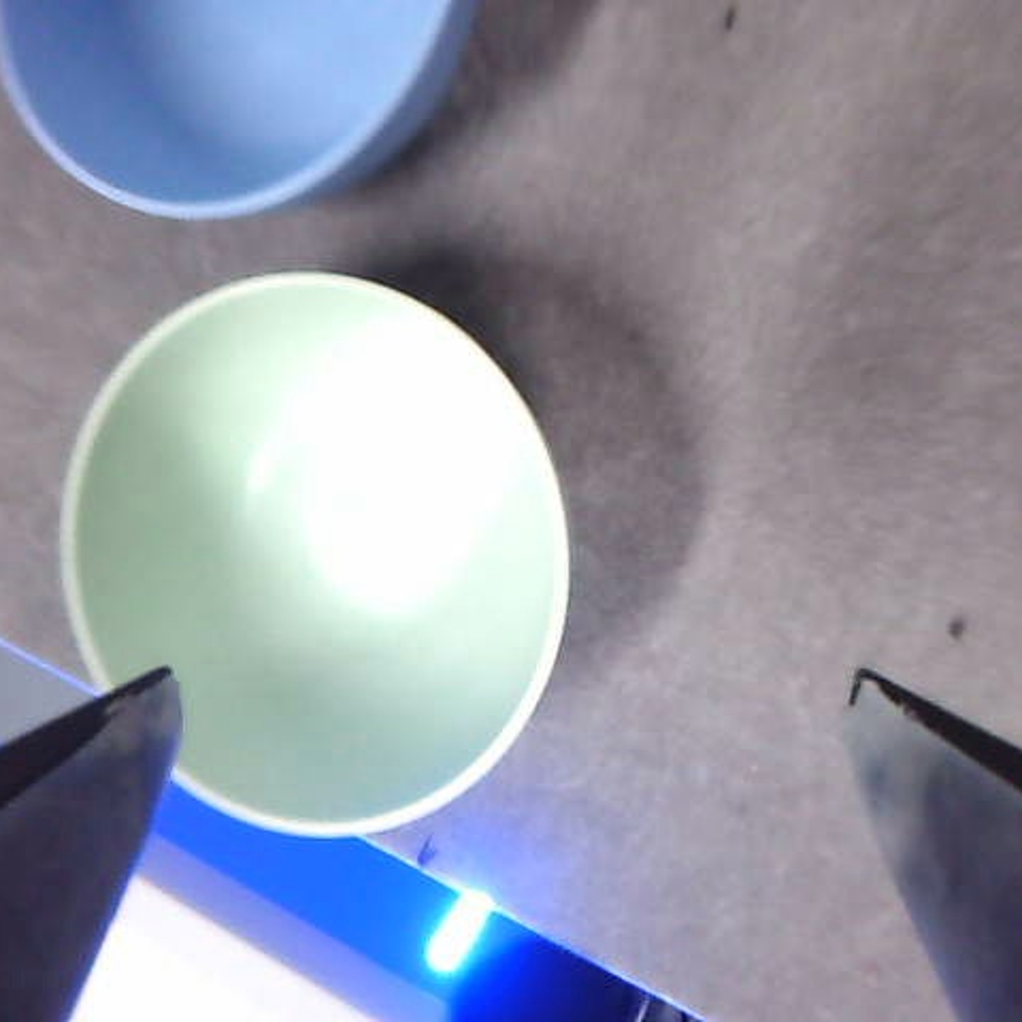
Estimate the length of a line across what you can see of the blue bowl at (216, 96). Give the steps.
True size ≈ 11.1 cm
Edge pixels: (13, 109), (433, 109)
Apparent size = 433 - 13 = 420 px
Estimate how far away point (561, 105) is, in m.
0.262
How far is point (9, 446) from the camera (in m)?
0.327
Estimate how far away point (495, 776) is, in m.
0.285
